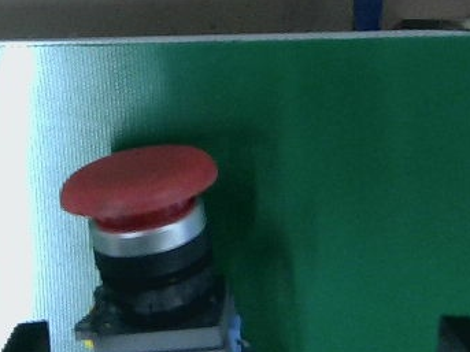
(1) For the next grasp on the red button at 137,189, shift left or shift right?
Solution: Left!
